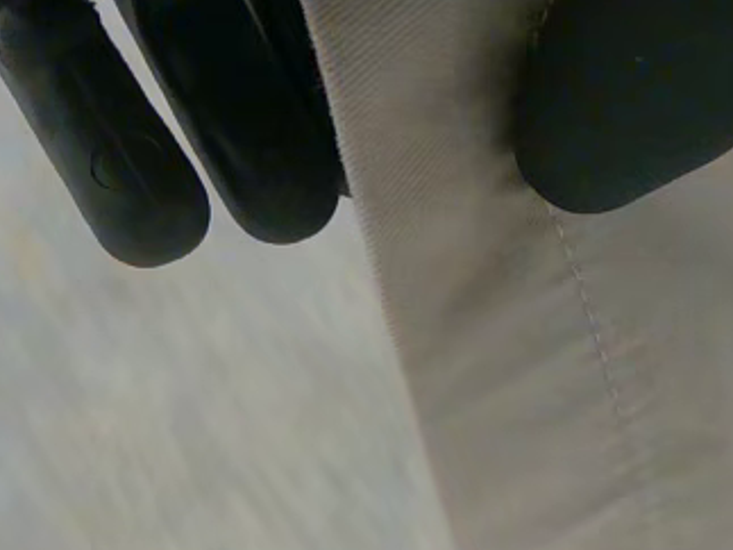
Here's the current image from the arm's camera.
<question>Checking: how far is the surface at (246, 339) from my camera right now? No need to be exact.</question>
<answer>59 cm</answer>
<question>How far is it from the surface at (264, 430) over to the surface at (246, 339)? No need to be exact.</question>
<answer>6 cm</answer>
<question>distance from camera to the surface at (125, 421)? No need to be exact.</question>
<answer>58 cm</answer>
